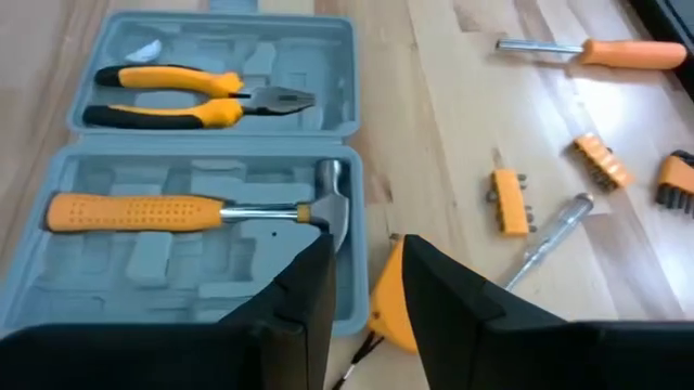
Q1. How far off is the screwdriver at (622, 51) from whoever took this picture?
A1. 31.5 centimetres

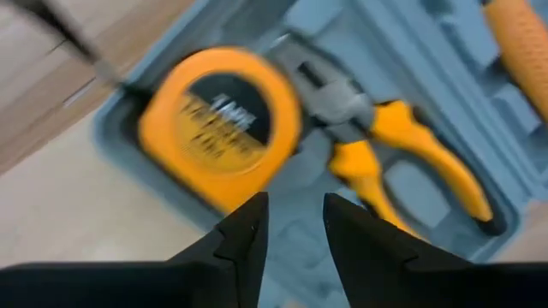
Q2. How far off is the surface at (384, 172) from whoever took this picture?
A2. 14.4 centimetres

